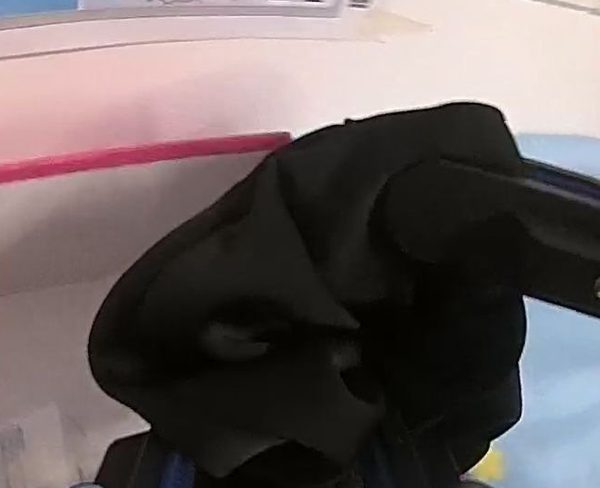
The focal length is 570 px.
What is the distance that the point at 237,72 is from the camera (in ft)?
0.88

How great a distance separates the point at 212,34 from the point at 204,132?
0.06 metres

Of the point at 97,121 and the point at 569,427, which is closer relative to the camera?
the point at 97,121

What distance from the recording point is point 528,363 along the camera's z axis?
0.34 meters

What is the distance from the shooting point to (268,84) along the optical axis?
0.28 m

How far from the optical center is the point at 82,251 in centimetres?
25.7

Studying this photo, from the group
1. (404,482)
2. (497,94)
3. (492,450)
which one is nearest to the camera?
(404,482)

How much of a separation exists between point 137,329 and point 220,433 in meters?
0.02

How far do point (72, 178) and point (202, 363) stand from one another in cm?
15.6

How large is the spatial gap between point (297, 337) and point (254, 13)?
0.20 m

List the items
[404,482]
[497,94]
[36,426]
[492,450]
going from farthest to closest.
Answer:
[497,94]
[492,450]
[36,426]
[404,482]

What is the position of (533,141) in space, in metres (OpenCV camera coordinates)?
(0.188, -0.083, 0.425)

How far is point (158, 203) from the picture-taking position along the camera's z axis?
254 millimetres

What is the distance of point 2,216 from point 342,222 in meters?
0.18

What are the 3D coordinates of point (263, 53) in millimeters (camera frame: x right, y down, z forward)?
(-17, -94, 268)

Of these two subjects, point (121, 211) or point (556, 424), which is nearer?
point (121, 211)

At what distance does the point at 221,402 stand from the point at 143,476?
18 mm

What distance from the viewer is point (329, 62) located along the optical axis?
0.949ft

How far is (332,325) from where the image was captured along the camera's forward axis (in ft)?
0.29

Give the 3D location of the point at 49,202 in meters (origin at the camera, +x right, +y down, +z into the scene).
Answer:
(-0.106, -0.018, 0.223)

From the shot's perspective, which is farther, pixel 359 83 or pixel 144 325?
pixel 359 83

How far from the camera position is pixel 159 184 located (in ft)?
0.80

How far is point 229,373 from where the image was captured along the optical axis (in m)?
0.09
